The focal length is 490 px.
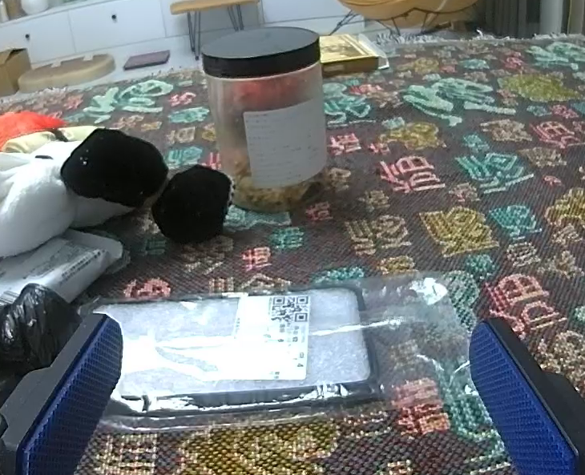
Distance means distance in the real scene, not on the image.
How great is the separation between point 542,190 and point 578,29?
101.36 inches

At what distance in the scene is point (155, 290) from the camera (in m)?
0.31

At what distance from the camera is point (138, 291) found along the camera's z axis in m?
0.30

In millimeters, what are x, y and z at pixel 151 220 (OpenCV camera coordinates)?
(-109, -12, 370)

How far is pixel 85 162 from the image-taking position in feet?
0.93

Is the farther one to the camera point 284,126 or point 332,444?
point 284,126

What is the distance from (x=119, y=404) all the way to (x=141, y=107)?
44.0 cm

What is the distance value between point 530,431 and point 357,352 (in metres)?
0.17

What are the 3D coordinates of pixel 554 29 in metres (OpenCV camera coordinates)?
(1.545, -1.181, 2.409)

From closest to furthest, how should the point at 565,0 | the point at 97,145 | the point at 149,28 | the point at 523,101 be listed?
the point at 97,145, the point at 523,101, the point at 565,0, the point at 149,28

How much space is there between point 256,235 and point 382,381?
150mm

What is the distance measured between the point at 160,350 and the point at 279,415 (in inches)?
2.92

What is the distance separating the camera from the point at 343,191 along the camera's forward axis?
38.3 centimetres

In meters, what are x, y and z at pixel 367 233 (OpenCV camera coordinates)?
(0.051, -0.002, 0.335)

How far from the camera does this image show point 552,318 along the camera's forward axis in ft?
0.82

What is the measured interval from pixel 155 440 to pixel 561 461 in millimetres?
194

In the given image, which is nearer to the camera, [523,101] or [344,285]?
[344,285]

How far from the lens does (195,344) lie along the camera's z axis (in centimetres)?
25.6

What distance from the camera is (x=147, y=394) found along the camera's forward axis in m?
0.23

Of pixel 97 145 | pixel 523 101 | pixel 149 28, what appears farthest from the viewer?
pixel 149 28

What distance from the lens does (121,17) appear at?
2816mm

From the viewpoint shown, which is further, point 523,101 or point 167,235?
point 523,101

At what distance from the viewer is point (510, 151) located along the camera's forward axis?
1.353 ft
